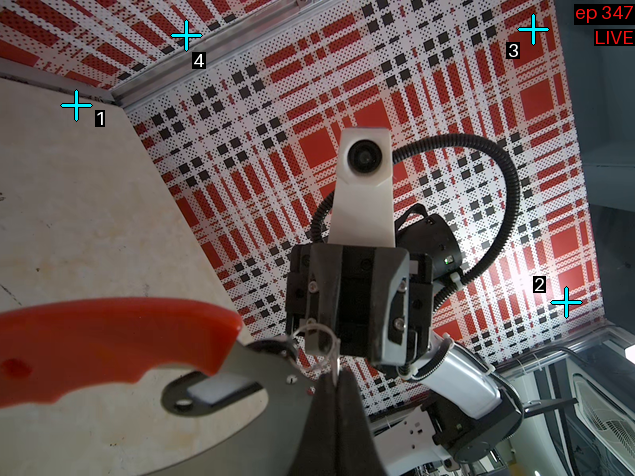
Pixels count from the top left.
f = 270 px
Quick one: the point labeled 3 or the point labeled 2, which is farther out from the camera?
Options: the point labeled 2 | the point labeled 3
the point labeled 2
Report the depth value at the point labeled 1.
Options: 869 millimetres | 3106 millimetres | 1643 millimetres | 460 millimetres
460 millimetres
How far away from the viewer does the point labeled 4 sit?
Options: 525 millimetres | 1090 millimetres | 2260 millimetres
525 millimetres
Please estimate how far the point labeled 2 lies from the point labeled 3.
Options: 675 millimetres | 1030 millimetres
675 millimetres
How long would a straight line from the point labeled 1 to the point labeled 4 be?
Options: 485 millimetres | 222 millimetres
222 millimetres
